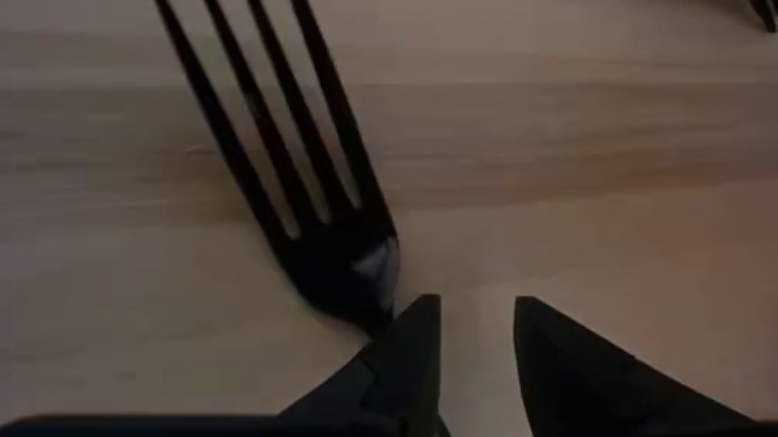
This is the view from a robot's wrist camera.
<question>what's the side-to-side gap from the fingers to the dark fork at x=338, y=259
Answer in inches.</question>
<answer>left 1.2 in</answer>
